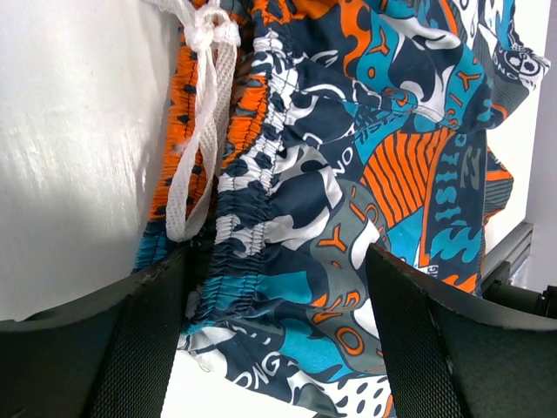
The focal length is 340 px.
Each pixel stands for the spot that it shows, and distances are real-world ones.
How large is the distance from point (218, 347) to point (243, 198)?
7.1 cm

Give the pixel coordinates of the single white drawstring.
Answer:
(202, 131)

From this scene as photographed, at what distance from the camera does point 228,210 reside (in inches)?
5.48

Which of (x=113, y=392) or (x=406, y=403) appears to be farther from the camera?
(x=406, y=403)

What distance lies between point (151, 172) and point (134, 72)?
0.133ft

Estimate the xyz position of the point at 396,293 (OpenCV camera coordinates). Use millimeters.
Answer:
(37, 26, 109)

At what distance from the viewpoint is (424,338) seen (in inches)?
3.46

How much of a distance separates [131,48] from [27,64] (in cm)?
3.7

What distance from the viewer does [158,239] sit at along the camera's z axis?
0.134 meters

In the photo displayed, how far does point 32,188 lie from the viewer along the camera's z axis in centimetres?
11.8

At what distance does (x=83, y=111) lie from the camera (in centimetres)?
12.5

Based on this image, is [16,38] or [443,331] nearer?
[443,331]

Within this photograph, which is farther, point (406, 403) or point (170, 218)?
point (170, 218)

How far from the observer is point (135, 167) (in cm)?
14.1

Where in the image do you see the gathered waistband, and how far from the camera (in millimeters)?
(252,200), 144 millimeters

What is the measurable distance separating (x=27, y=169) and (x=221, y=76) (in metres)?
0.081

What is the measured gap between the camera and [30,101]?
0.114m

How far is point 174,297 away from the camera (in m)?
0.123

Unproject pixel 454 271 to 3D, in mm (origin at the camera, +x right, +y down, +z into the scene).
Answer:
(203, 70, 396)
